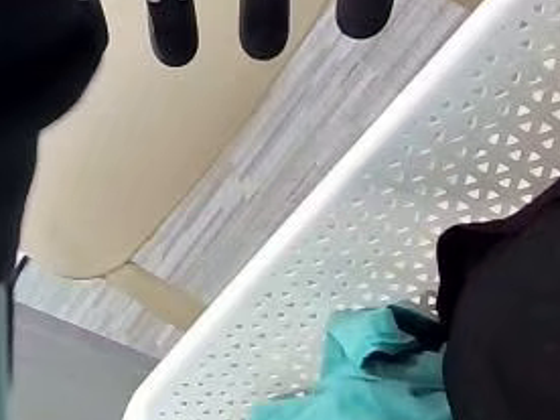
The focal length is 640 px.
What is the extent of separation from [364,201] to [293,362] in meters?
0.11

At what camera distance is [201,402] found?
42.0cm

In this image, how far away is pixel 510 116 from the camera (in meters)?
0.35

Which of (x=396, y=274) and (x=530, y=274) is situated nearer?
(x=530, y=274)

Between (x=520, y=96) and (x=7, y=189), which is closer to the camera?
(x=7, y=189)

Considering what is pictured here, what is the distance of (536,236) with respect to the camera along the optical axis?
29.5 centimetres

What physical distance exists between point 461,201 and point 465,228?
0.07 metres

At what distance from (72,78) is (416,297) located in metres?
0.36

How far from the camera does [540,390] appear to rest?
0.26 metres

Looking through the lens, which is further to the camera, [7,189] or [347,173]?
[347,173]

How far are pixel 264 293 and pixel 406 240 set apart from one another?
8.6 cm

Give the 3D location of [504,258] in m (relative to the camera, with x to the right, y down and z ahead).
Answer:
(0.092, 0.019, 0.299)

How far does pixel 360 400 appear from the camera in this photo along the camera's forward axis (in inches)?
14.17

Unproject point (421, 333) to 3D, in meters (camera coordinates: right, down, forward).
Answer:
(0.072, 0.065, 0.372)

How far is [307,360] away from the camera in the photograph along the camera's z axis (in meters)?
0.41

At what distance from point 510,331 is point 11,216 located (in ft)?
0.82

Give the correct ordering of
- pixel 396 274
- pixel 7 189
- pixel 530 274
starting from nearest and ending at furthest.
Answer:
1. pixel 7 189
2. pixel 530 274
3. pixel 396 274

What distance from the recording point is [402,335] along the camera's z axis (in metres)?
0.37

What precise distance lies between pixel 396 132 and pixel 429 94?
0.03 m

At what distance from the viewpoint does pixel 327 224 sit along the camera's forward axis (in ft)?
1.23

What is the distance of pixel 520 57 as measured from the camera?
33.3 cm

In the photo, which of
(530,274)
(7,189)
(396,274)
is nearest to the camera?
(7,189)

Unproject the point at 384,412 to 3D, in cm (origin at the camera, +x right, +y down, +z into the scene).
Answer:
(5.0, 10.1, 35.2)
